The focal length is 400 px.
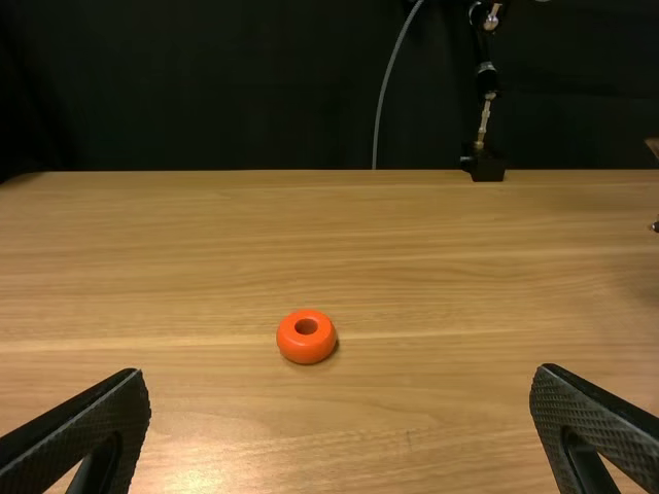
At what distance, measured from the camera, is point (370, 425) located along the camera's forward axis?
0.812 ft

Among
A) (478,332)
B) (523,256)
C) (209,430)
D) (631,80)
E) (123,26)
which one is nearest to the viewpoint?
(209,430)

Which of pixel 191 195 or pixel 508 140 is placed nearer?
pixel 191 195

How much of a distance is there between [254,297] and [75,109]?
519mm

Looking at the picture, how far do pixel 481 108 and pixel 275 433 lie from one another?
1.763ft

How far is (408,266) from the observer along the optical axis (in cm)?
39.9

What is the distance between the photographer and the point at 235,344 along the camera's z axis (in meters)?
0.304

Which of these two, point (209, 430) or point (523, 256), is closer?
point (209, 430)

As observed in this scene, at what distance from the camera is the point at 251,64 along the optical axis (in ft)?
2.023

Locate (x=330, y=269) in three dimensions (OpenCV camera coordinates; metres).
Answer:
(-0.003, 0.023, 0.391)

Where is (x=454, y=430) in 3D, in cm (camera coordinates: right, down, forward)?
(7.5, 11.4, 24.6)

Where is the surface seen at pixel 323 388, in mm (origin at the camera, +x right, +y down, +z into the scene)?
(-6, 97, 271)

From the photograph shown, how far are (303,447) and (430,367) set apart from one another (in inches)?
4.22

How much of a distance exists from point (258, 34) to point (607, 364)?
593 millimetres

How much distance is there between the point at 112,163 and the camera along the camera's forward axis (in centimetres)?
68.4

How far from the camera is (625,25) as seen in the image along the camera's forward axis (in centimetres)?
63.6

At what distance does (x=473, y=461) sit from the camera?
0.229 metres

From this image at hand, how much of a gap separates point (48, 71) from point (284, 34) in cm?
36.5

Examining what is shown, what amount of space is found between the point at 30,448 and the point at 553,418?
8.6 centimetres

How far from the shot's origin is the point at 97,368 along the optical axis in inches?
11.03

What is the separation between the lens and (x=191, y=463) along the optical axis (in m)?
0.224

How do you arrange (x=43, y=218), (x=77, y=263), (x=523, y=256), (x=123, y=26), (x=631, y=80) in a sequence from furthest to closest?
(x=631, y=80)
(x=123, y=26)
(x=43, y=218)
(x=523, y=256)
(x=77, y=263)

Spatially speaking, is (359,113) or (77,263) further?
(359,113)
